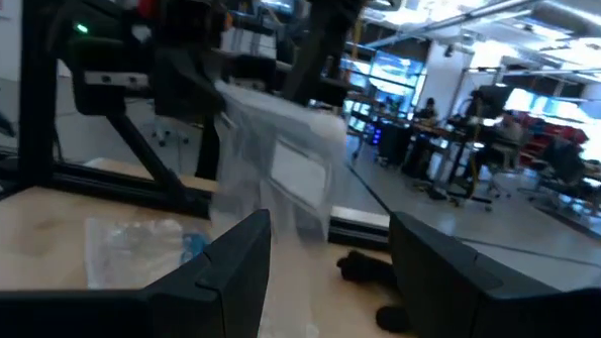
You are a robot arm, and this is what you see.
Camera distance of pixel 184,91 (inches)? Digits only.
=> 11.1
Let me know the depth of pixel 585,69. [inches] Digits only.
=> 175.7
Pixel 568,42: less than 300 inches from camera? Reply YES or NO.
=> YES
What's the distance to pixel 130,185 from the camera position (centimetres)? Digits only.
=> 53.7
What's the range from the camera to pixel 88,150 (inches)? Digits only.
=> 102.3
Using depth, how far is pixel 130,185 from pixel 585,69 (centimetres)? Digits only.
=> 585.8
